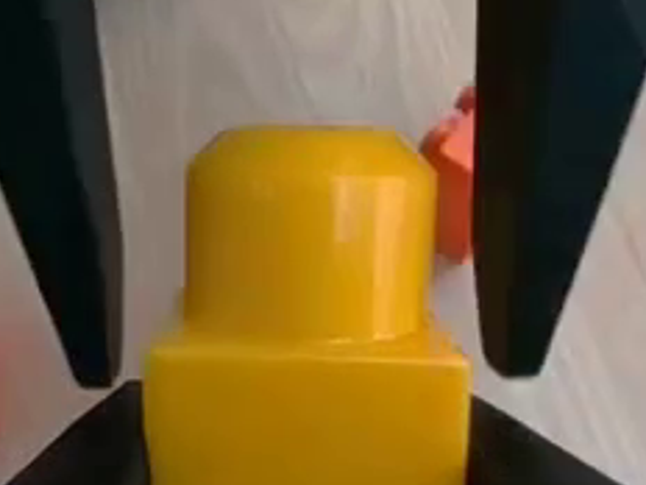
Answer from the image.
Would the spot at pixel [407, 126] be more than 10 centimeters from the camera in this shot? Yes
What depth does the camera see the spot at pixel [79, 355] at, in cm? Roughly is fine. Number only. 10
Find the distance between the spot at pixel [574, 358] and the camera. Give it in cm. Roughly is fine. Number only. 22
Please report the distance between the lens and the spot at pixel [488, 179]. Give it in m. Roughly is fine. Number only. 0.11
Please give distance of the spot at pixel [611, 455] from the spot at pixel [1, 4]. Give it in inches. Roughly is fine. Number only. 7
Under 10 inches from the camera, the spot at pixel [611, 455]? Yes
